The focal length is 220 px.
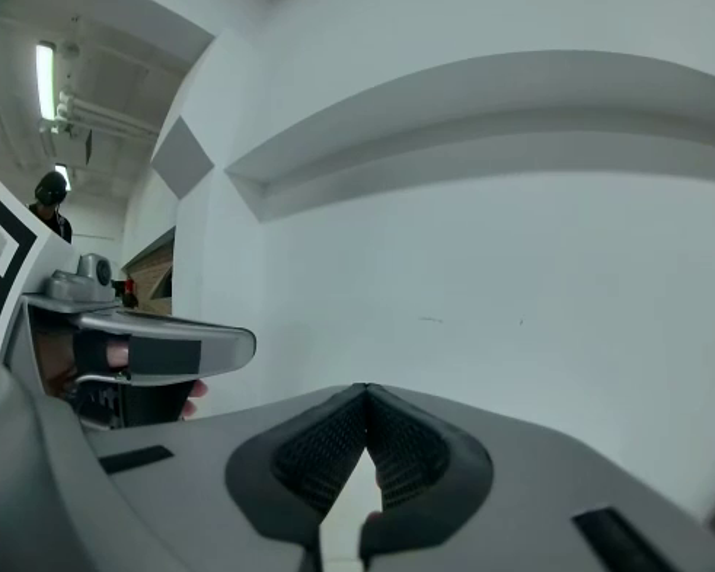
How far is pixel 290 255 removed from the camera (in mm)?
624

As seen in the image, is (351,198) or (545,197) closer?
(545,197)

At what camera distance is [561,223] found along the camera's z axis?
286 millimetres

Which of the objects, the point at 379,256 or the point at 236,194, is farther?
the point at 236,194

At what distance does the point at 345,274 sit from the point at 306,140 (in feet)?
1.14

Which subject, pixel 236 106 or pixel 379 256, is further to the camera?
pixel 236 106

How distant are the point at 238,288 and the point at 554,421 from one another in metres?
0.85

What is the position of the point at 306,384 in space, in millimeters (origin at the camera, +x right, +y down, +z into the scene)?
(-147, 283, 599)

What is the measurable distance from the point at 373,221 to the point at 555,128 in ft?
1.43

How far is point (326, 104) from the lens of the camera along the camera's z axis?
36.3cm

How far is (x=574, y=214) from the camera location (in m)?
0.27

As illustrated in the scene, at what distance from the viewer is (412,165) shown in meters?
0.43

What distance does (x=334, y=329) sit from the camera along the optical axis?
1.780 feet

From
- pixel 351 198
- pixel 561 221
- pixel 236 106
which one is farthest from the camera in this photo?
pixel 236 106

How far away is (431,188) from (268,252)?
52.1 centimetres

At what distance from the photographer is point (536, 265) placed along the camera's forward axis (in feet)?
1.03

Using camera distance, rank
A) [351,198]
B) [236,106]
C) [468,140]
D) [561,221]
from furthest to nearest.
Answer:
[236,106], [351,198], [468,140], [561,221]

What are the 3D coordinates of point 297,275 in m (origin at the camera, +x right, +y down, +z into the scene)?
(-0.167, -0.028, 0.608)

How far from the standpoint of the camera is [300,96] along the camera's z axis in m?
0.41

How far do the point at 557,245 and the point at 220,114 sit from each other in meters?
0.97

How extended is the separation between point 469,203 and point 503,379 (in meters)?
0.34

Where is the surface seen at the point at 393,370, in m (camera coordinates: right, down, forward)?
(0.077, 0.185, 0.460)

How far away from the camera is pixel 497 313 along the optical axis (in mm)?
352
